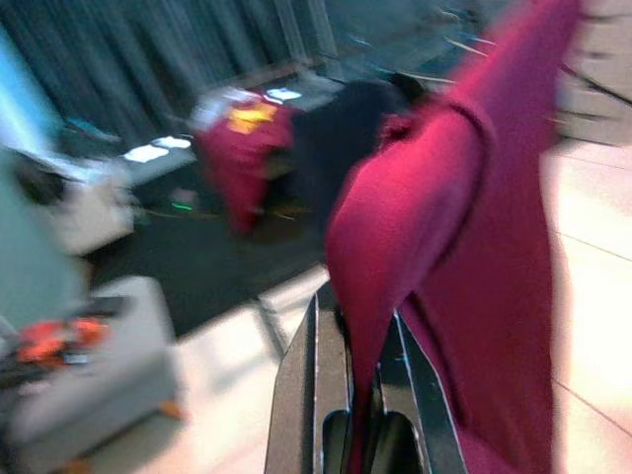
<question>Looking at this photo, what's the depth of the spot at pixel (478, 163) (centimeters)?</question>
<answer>roughly 9.4 cm</answer>
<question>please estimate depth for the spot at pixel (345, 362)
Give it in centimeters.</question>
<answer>roughly 7.0 cm</answer>
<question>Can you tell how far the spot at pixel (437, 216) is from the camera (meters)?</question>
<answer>roughly 0.082 m</answer>
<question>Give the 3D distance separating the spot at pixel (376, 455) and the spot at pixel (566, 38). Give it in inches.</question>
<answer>roughly 5.1 in</answer>
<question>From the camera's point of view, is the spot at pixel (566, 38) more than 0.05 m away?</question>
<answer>yes</answer>
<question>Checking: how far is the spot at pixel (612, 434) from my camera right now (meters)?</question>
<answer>roughly 0.905 m</answer>
